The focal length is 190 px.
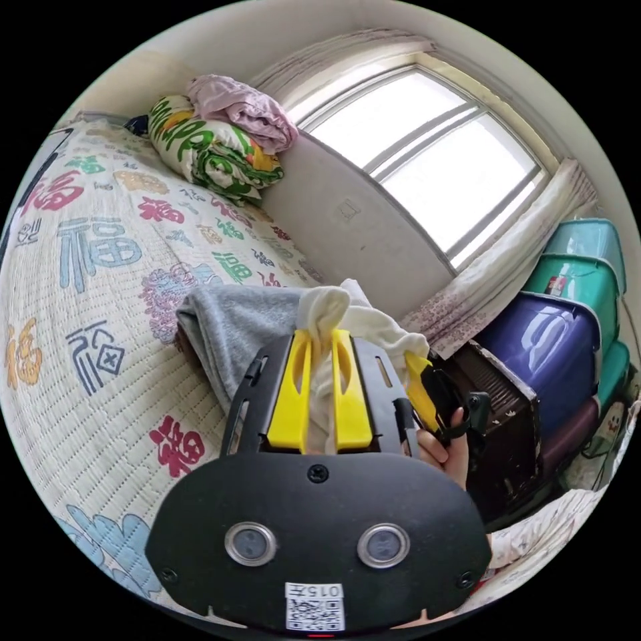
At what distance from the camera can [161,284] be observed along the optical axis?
0.268 meters

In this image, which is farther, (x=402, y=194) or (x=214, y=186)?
(x=402, y=194)

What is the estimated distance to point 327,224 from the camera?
1290mm

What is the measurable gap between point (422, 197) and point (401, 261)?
2.283ft

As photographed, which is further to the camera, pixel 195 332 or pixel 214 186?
pixel 214 186

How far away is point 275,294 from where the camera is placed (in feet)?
1.000

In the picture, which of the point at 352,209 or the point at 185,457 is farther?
the point at 352,209

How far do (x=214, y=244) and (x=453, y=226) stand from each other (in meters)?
1.751

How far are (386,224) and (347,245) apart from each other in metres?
0.330

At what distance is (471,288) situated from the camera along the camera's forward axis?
93.4 centimetres

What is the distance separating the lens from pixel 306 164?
1.169 metres

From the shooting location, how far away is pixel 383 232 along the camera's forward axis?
3.991 ft

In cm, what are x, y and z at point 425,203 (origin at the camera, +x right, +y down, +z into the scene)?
(87.5, -106.4, 126.2)

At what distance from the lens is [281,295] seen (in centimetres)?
31.4

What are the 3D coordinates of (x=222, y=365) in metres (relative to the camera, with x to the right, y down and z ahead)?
(-0.120, 0.045, 0.202)

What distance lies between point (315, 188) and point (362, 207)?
0.398 metres

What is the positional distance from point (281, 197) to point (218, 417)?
1.615 m

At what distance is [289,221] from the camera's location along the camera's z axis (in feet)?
4.416

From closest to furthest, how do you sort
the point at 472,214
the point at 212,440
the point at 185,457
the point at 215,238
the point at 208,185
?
1. the point at 185,457
2. the point at 212,440
3. the point at 215,238
4. the point at 208,185
5. the point at 472,214

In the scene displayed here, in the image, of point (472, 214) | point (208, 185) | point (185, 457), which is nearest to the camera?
point (185, 457)

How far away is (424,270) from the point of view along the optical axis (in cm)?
121.8

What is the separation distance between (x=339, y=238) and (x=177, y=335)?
1.304 m

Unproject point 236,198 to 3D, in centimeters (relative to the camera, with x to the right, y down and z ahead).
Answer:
(-62.1, -91.3, 106.1)
